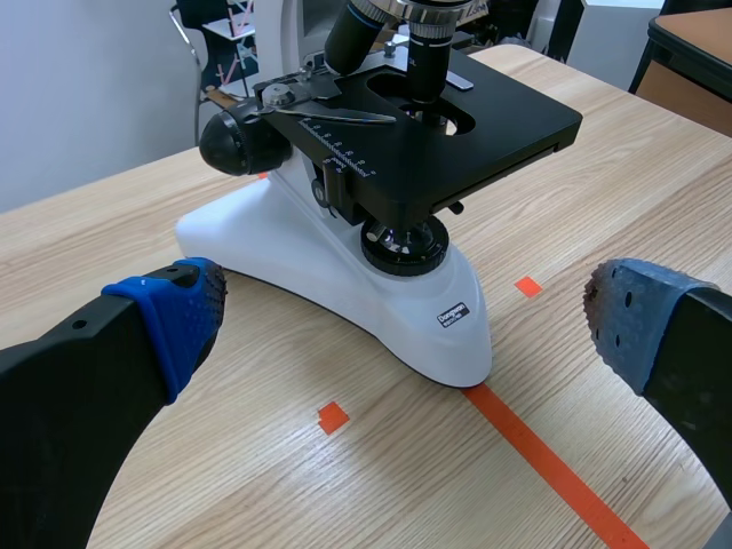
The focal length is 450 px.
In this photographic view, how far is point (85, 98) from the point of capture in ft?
3.84

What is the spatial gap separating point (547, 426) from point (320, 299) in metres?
0.20

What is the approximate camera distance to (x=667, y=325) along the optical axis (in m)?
0.09

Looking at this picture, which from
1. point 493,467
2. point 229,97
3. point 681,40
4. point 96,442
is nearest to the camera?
point 96,442

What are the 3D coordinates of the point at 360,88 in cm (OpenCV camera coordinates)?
(-0.6, -12.0, 27.7)

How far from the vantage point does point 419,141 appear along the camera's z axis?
24.0 cm

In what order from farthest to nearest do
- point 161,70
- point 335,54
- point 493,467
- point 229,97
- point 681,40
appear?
point 161,70
point 229,97
point 681,40
point 493,467
point 335,54

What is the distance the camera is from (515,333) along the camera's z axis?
1.254 feet

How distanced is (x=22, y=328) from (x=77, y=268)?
72 mm

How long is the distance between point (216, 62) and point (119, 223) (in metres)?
0.97

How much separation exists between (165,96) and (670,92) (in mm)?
1405

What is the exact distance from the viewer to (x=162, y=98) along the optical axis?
1.40 m

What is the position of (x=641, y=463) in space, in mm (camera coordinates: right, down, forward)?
(189, 127, 311)

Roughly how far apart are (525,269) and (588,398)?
0.14 metres

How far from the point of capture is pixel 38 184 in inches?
44.89

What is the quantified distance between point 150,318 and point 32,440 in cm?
3.0

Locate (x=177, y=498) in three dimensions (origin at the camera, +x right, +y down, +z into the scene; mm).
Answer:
(-126, 141, 292)

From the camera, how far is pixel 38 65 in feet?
3.41

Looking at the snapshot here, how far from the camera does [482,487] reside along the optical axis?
0.982 ft

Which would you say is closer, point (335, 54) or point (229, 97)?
point (335, 54)

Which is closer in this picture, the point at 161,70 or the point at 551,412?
the point at 551,412

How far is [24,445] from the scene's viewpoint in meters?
0.06

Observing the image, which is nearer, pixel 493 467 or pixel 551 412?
pixel 493 467
